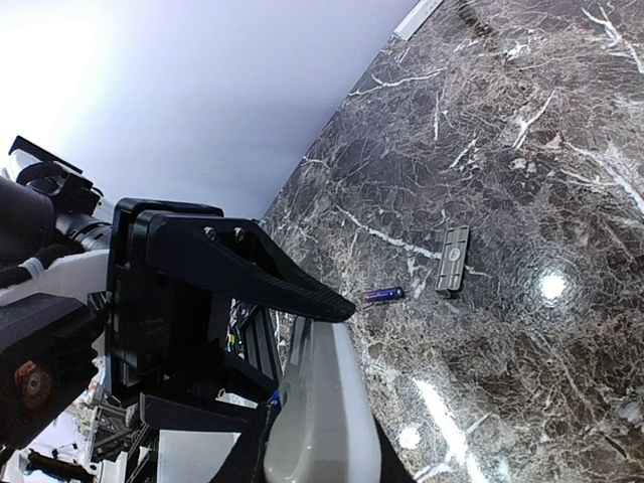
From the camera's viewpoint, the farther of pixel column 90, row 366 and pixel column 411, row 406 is pixel column 411, row 406.
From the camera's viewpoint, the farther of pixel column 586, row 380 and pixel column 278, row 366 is pixel column 278, row 366.
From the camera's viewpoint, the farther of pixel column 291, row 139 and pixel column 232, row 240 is pixel column 291, row 139.
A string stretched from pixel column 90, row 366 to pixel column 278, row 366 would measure 32.9 centimetres.
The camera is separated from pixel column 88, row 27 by 51.0 centimetres.
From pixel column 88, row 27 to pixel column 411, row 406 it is 82.7 centimetres.
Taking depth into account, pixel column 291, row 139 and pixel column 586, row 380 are 67.6 centimetres apart.
